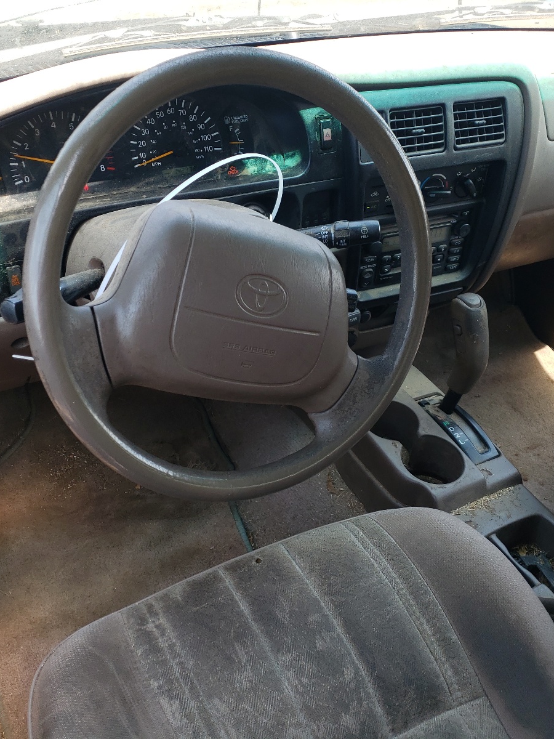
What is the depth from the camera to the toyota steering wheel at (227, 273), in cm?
65.8
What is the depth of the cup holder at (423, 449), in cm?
101.8
